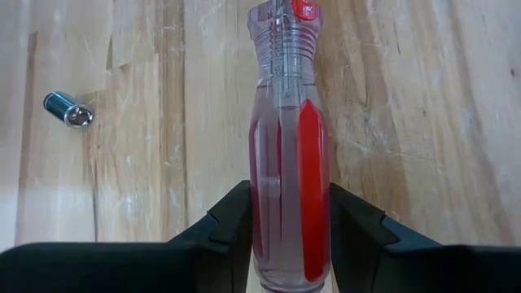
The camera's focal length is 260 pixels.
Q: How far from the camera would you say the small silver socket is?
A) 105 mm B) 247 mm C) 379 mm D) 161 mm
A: D)
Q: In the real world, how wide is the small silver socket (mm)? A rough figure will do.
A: 15 mm.
